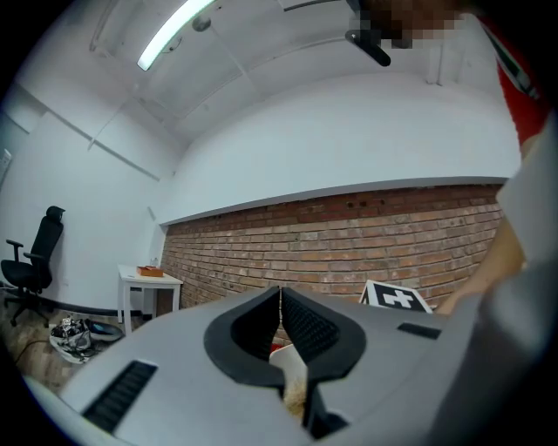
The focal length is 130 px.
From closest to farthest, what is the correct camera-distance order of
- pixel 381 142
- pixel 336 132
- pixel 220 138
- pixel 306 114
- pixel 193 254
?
1. pixel 381 142
2. pixel 336 132
3. pixel 306 114
4. pixel 193 254
5. pixel 220 138

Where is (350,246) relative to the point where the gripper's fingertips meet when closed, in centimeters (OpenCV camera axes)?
(38.0, 7.7, 55.1)

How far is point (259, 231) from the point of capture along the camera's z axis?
3.064 feet

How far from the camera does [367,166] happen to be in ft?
2.054

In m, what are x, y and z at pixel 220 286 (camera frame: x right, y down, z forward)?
(-0.469, 0.500, 0.931)

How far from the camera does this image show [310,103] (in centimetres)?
101.9

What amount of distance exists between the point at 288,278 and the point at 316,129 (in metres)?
1.082

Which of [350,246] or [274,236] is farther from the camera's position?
[274,236]

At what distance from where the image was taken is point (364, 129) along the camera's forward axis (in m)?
0.700

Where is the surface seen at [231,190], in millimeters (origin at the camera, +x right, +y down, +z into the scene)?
(-387, -264, 1008)

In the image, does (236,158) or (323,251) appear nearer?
(323,251)

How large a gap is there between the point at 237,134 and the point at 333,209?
1374mm

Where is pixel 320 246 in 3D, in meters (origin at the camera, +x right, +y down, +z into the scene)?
(0.234, 0.133, 0.731)

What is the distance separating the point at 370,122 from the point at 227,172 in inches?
48.67

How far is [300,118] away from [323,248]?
3.690ft

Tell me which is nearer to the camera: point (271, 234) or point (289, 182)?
point (289, 182)

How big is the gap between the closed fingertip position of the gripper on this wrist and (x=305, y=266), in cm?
66.3

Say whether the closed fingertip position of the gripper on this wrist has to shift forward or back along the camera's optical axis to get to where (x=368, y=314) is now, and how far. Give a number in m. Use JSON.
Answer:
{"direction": "back", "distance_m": 0.056}

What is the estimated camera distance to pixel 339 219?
2.402ft

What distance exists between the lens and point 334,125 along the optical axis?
811mm

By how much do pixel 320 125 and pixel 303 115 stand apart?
0.843 feet

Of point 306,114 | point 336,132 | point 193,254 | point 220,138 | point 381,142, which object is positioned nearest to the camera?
point 381,142

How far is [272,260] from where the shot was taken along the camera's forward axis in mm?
822

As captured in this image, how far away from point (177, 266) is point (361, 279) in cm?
176.8

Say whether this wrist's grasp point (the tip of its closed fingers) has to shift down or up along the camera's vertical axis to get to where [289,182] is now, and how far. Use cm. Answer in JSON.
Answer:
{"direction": "up", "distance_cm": 30.7}

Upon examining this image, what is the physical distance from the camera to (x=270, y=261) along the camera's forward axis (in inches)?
32.46

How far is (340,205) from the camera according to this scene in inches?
29.78
